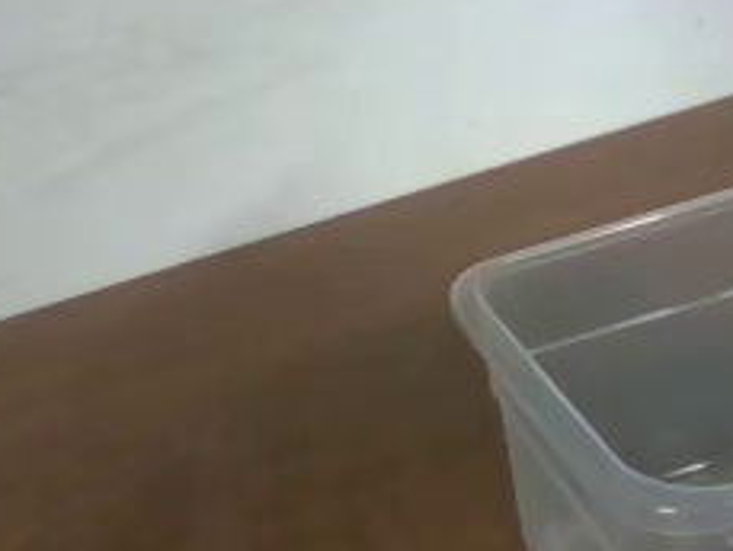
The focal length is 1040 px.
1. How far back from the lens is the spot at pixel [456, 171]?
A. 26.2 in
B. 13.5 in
A
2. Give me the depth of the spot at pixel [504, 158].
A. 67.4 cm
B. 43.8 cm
A
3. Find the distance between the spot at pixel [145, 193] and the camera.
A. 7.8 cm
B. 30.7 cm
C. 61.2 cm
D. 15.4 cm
C
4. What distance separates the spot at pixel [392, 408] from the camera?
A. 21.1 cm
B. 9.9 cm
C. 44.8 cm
C
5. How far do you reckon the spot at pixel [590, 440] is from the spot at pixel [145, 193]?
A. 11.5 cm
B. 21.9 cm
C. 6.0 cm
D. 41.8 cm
D
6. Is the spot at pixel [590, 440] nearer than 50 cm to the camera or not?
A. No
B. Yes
B
